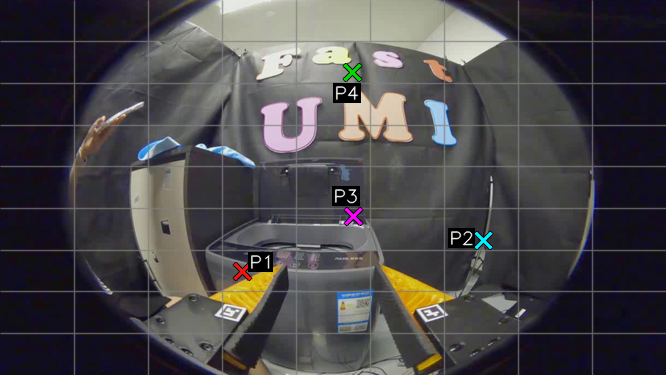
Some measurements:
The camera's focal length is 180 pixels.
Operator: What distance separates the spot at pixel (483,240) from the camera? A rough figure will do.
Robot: 763 mm
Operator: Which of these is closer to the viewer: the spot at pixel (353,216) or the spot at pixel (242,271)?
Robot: the spot at pixel (242,271)
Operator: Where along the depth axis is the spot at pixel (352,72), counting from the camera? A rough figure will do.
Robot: 721 mm
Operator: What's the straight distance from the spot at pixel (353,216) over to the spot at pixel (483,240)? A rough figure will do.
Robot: 913 mm
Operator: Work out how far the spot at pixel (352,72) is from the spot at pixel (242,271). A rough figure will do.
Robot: 989 mm
